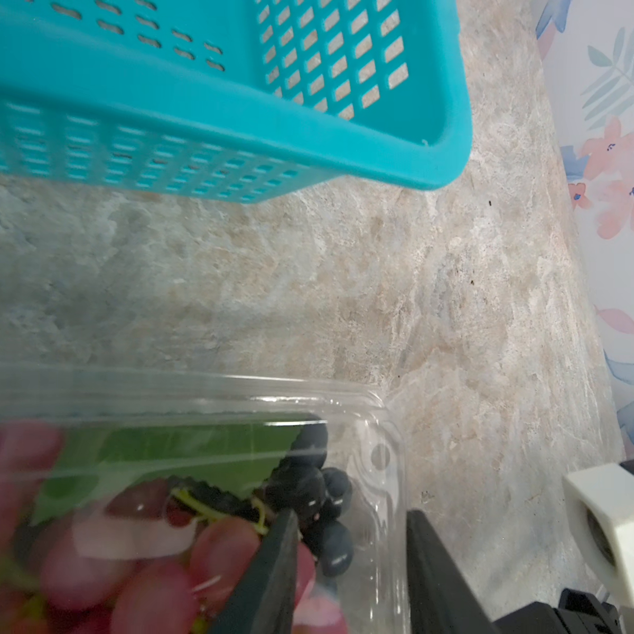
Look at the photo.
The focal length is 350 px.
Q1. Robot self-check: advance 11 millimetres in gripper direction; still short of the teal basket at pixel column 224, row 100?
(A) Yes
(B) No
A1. (A) Yes

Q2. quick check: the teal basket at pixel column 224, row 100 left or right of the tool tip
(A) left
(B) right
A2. (A) left

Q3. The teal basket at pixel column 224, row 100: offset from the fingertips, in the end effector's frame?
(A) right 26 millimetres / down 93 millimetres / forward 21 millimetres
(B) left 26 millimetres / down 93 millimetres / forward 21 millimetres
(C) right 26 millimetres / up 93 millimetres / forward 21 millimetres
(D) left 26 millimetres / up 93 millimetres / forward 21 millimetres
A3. (D) left 26 millimetres / up 93 millimetres / forward 21 millimetres

